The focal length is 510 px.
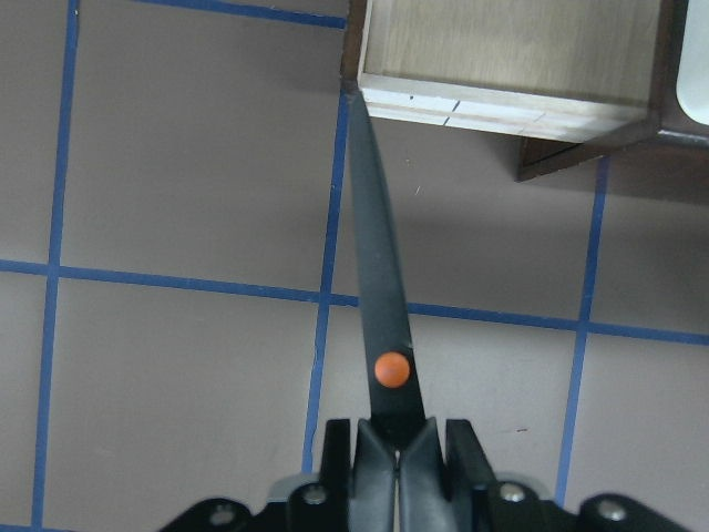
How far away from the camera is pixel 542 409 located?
481 millimetres

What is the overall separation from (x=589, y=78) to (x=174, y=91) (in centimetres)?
33.3

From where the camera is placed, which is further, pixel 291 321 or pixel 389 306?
pixel 291 321

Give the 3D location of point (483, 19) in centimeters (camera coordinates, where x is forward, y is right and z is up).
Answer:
(32.6, 7.9, 15.7)

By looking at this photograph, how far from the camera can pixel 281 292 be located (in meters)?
0.462

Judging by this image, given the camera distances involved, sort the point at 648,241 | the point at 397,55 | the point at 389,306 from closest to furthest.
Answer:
the point at 389,306, the point at 397,55, the point at 648,241

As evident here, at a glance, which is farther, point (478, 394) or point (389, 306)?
point (478, 394)

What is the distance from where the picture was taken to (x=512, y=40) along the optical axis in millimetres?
328

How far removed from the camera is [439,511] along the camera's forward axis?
14.3 centimetres

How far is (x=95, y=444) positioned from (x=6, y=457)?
0.082m

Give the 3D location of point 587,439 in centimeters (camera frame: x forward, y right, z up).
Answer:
(48.5, 21.6, -16.5)

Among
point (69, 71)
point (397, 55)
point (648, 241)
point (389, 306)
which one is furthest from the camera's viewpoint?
point (648, 241)

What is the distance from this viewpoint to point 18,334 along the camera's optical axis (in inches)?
17.94

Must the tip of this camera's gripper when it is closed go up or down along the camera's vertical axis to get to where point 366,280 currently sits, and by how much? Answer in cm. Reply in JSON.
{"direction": "up", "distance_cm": 5.3}

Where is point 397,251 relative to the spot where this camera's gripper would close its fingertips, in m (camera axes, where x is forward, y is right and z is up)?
(0.002, 0.000, 0.063)

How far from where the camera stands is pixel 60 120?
444 millimetres

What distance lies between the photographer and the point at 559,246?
0.471m

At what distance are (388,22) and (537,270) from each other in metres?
0.261

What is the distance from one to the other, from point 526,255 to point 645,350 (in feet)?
0.481

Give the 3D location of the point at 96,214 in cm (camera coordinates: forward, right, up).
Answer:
(45.1, -23.1, 4.5)

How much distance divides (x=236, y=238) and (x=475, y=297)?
8.80 inches

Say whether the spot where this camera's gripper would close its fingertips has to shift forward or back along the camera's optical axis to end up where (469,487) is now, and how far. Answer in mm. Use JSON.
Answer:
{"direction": "back", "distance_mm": 37}

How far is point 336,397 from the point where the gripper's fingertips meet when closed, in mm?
319

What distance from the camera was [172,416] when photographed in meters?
0.466

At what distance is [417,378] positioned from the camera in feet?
0.502

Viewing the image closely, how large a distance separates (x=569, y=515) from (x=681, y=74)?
0.224 meters

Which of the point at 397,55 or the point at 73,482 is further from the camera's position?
the point at 73,482
